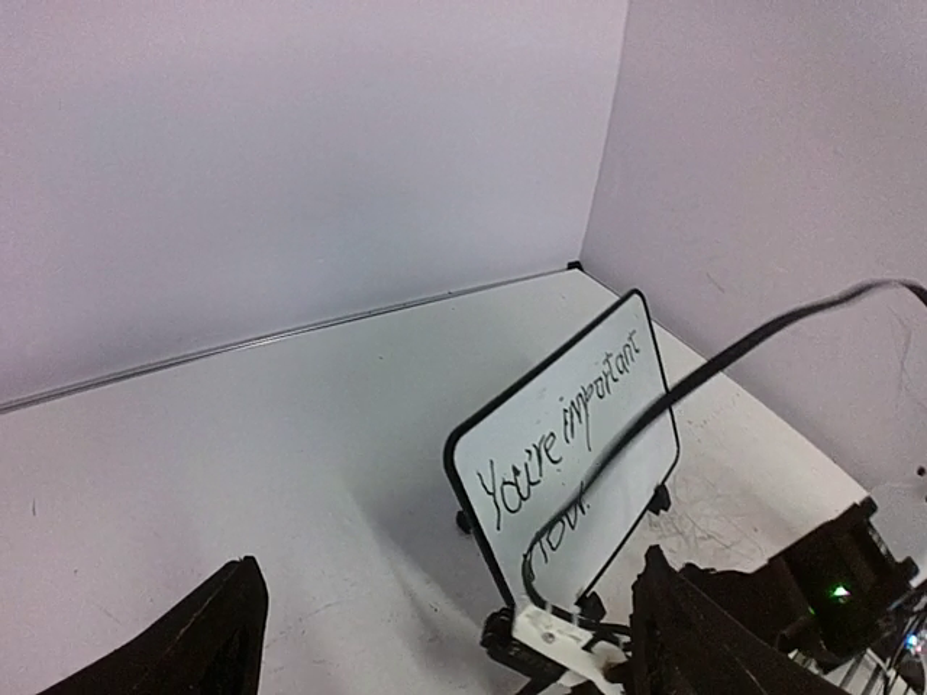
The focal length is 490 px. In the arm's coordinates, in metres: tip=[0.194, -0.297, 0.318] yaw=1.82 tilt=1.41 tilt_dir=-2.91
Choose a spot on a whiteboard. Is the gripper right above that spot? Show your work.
Whiteboard: at (516, 459)
Going straight down, the gripper lands: below the picture
Gap right in the picture ≈ 0.064 m
Gap up in the picture ≈ 0.180 m
Picture right, in the arm's axes = (cos(yaw), sin(yaw)) = (cos(1.82), sin(1.82)) = (-0.247, 0.969)
Picture up, in the arm's axes = (-sin(yaw), cos(yaw)) = (-0.969, -0.247)
Move = gap right × picture right + gap up × picture up = 0.064 × (-0.247, 0.969) + 0.180 × (-0.969, -0.247) = (-0.190, 0.018) m
New position = tip + move = (0.194, -0.297) + (-0.190, 0.018) = (0.004, -0.279) m
Length of the move = √((-0.190)² + 0.018²) = 0.191 m
Lined up (within 0.02 m)? 0.191 ≥ 0.02, so no
